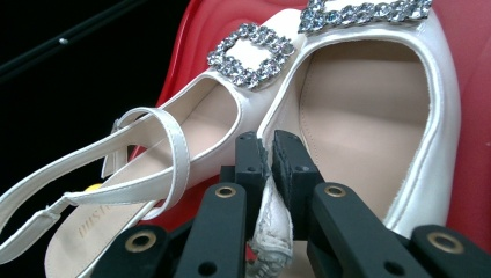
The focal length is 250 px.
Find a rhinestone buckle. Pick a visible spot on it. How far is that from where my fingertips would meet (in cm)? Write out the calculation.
Where the fingertips would meet: pixel (264, 153), depth ≈ 11.2 cm
Rhinestone buckle: pixel (249, 78), depth ≈ 14.3 cm
Forward = object depth - fingertip depth = 14.3 - 11.2 = 3.1 cm
Right of the fingertips ≈ -0.6 cm
Down from the fingertips ≈ -4.1 cm
Distance = √(forward² + right² + down²) = √(3.1² + (-0.6)² + (-4.1)²) = 5.2 cm
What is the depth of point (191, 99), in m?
0.19
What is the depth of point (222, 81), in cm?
15.3
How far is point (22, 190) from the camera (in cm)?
15.7
